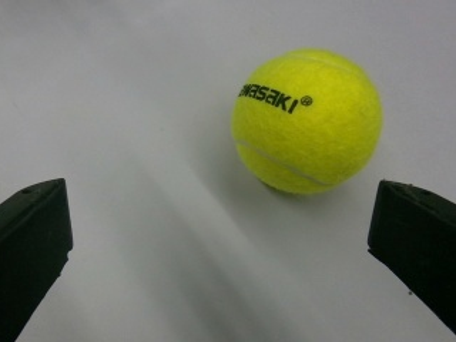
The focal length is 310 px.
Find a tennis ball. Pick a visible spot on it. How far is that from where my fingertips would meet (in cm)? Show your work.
Where the fingertips would meet: pixel (217, 188), depth ≈ 11.2 cm
Tennis ball: pixel (308, 117), depth ≈ 11.6 cm
Ahead = object depth - fingertip depth = 11.6 - 11.2 = 0.4 cm
Right of the fingertips ≈ 3.4 cm
Down from the fingertips ≈ -2.6 cm
Distance = sqrt(ahead^2 + right^2 + down^2) = sqrt(0.4^2 + 3.4^2 + (-2.6)^2) = 4.3 cm
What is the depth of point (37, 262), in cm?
6.8
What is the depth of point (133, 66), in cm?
19.6
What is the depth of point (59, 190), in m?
0.073
